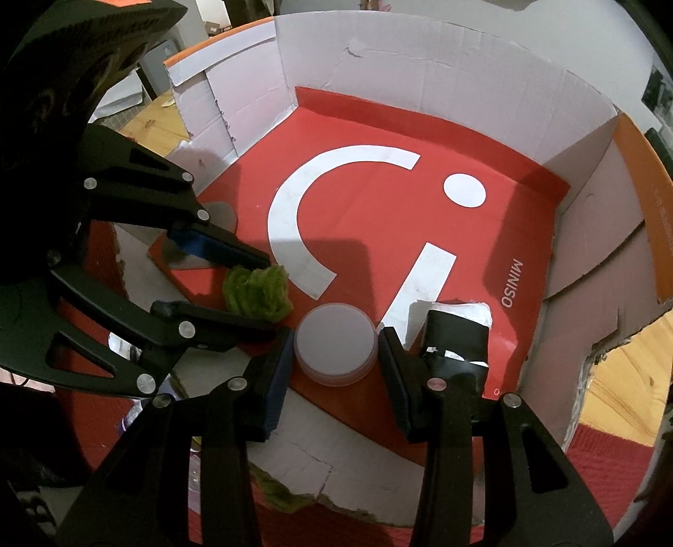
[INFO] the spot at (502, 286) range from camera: 13.2 cm.
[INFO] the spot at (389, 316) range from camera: 13.2 cm.
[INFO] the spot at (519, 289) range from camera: 12.9 cm.
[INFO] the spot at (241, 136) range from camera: 19.7 cm.
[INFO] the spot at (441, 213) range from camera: 15.9 cm.
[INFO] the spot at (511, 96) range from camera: 10.9 cm.
